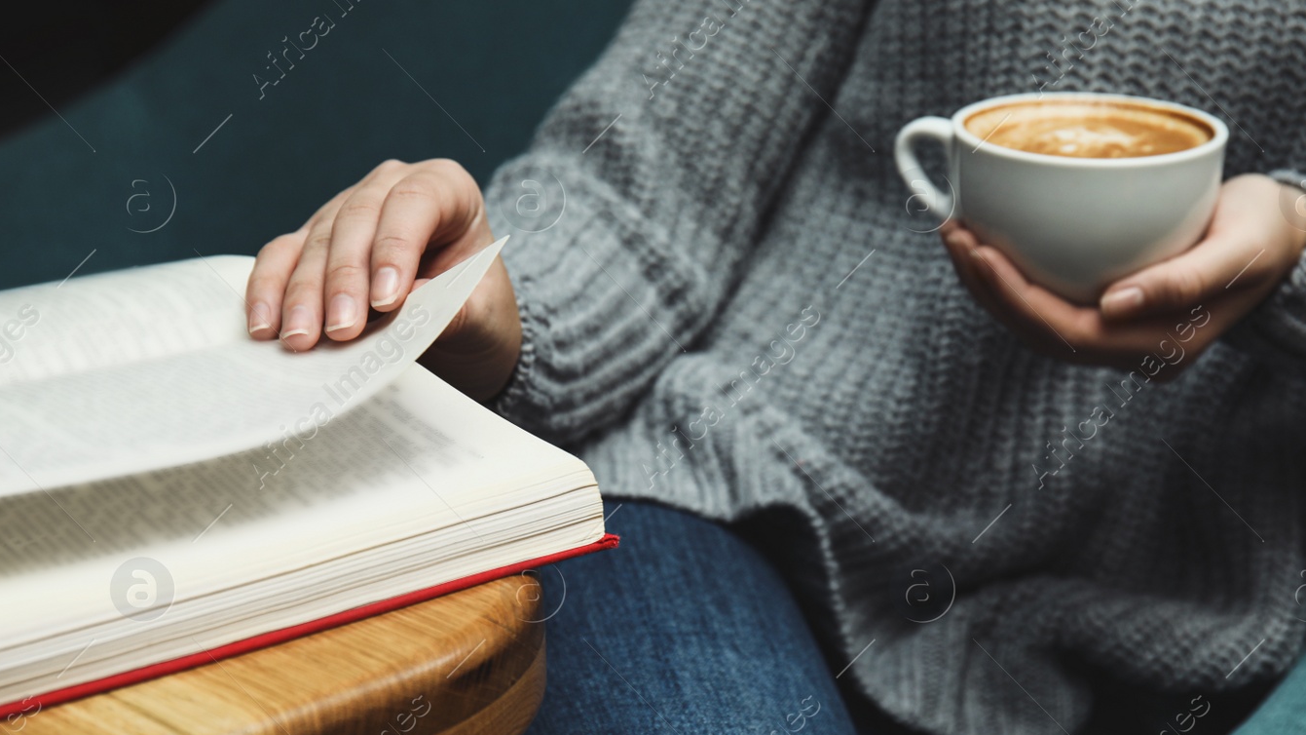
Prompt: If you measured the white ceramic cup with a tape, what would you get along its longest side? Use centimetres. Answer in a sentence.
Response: Along its longest axis, the white ceramic cup measures 11.3 cm.

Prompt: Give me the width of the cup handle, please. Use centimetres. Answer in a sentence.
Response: A gripper closing on the cup handle needs an opening of about 2.0 cm.

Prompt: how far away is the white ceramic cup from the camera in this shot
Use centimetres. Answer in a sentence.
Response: From where the picture was taken, the white ceramic cup is about 54.3 cm away.

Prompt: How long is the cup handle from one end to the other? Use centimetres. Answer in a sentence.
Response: The longest side of the cup handle is approximately 3.9 cm.

